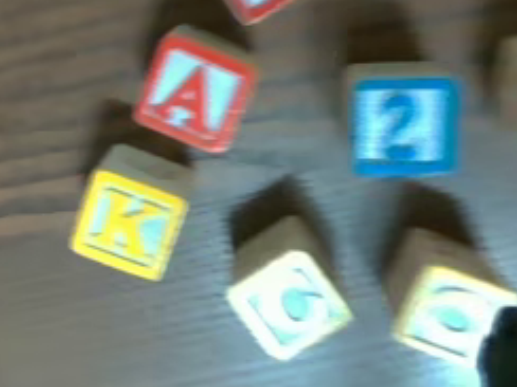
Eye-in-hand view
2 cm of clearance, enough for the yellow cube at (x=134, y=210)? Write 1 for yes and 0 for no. 0
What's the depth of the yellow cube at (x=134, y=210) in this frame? ~21.6 cm.
